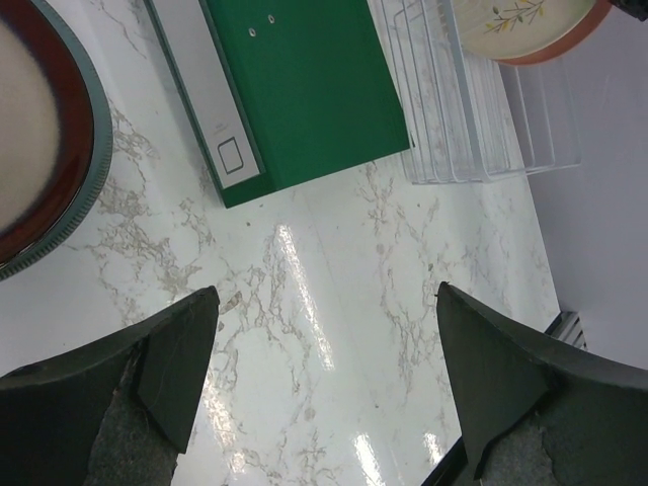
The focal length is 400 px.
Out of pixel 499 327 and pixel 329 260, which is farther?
pixel 329 260

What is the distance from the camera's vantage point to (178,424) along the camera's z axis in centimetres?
11.0

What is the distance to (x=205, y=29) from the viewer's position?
0.279 meters

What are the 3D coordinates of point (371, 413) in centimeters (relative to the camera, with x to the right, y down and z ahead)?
(4.5, 18.3, 42.9)

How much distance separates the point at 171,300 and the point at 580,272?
0.798 meters

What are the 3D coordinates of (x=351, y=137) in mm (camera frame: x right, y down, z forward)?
(21, -105, 389)

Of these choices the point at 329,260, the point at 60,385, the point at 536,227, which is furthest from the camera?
the point at 536,227

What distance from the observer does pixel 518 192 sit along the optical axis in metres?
0.709

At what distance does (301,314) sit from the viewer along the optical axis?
383 millimetres

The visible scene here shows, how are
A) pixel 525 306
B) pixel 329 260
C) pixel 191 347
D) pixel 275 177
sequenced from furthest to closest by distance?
pixel 525 306 > pixel 329 260 > pixel 275 177 > pixel 191 347

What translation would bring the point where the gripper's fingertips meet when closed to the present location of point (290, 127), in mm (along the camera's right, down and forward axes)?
(-29, -110, 160)

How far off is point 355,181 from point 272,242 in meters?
0.132

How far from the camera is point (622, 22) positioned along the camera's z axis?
0.631m

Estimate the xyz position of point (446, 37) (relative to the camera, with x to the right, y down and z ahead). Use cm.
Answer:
(17.8, -31.7, 60.3)

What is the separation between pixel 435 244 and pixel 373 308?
147mm

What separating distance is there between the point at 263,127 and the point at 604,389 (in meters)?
0.269

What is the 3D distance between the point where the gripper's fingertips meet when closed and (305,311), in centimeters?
24.3

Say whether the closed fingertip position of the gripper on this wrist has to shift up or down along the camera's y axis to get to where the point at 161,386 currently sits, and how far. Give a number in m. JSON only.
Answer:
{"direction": "down", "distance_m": 0.017}

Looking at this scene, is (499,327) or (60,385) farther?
(499,327)

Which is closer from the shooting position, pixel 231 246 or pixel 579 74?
pixel 231 246

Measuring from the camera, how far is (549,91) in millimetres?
732

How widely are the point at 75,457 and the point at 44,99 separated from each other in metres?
0.249

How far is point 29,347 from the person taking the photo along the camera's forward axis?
249mm

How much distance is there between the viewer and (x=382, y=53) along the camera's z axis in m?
0.490

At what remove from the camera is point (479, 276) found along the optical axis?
595 millimetres

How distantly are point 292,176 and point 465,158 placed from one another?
39.1 cm

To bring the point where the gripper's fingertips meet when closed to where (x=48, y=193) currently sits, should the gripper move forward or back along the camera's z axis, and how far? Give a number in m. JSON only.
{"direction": "forward", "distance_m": 0.082}
